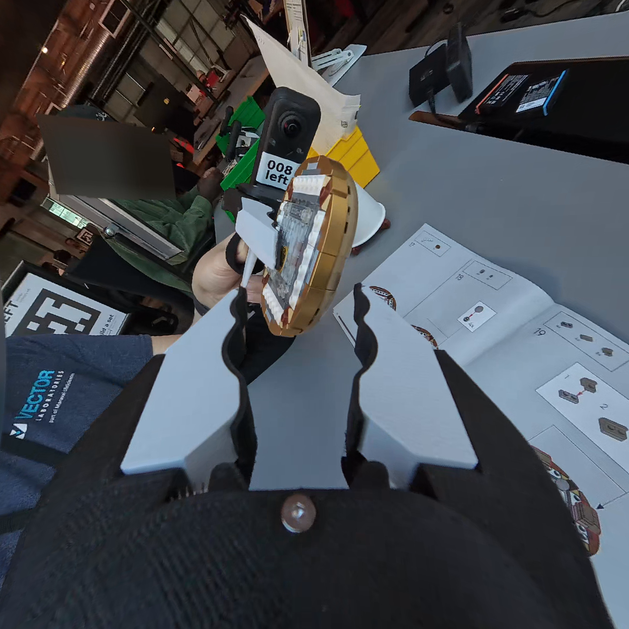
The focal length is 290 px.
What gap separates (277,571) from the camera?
44 mm

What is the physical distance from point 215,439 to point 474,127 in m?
0.556

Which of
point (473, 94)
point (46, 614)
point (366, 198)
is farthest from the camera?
point (473, 94)

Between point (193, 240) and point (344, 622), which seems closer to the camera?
point (344, 622)

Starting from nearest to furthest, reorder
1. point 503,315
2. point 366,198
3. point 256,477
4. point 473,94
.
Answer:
point 503,315, point 256,477, point 366,198, point 473,94

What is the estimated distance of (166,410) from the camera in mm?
72

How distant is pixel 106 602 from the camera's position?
40 mm

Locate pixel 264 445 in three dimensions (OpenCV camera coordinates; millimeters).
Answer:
(-74, 185, 406)

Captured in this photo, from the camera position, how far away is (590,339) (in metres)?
0.233

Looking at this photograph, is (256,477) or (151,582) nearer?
(151,582)

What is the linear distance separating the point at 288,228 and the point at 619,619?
11.44 inches

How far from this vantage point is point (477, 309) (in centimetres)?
28.7

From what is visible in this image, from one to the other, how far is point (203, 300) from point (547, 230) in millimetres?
362

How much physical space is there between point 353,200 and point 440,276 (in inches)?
10.01

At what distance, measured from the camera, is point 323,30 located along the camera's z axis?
395.5 cm

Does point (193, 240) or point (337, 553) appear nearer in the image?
point (337, 553)

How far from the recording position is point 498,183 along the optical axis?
0.357 m

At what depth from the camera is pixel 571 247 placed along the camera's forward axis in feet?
0.900

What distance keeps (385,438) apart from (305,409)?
337 mm

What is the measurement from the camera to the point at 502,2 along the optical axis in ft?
5.828

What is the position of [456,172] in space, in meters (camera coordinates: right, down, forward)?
(0.194, -0.197, 0.408)

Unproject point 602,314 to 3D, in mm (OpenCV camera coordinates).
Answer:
(226, 0, 238)

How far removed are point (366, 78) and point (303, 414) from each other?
906 millimetres
